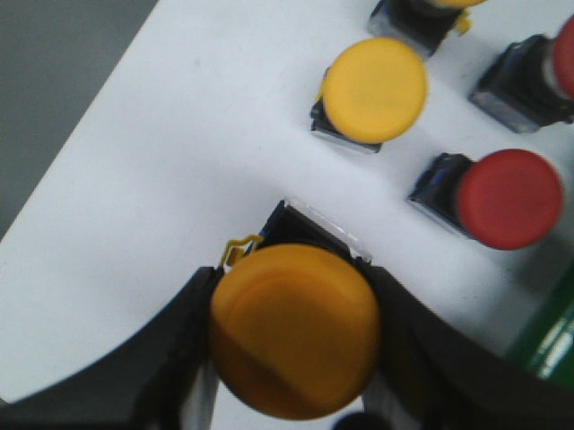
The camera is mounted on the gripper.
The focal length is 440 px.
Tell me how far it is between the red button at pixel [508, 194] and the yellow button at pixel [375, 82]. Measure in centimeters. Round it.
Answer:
About 6 cm, straight-line.
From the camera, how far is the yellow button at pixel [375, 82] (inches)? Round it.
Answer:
Approximately 6 in.
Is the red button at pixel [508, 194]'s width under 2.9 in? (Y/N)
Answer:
Y.
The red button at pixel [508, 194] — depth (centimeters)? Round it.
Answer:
16 cm.
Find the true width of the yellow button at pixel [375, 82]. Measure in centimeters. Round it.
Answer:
roughly 4 cm
